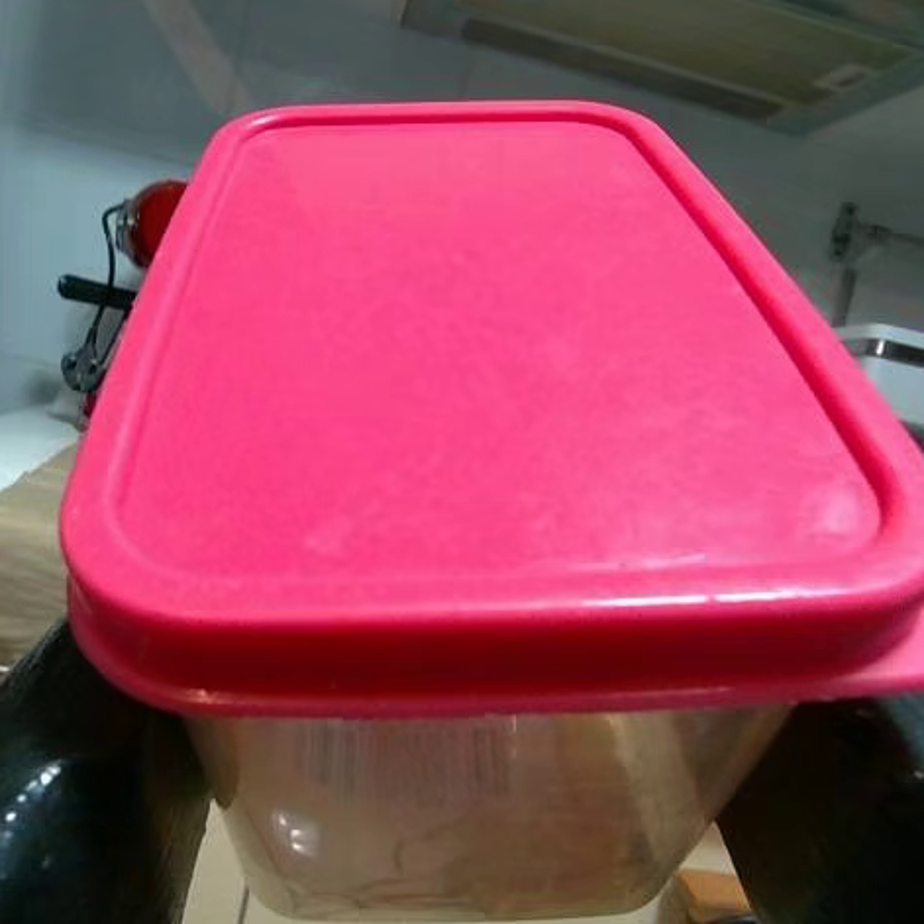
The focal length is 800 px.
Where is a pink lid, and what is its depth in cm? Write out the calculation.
Pixel: (509, 375)
Opposite edges: (95, 419), (878, 396)
Apparent span = √((878 − 95)² + (419 − 396)²) = 783 px
True span ≈ 5.9 cm
Depth = focal length × true span ÷ apparent span = 800 × 5.9 ÷ 783 = 6.0 cm
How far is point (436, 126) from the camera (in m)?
0.092
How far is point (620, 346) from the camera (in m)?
0.064
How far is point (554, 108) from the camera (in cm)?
9.3
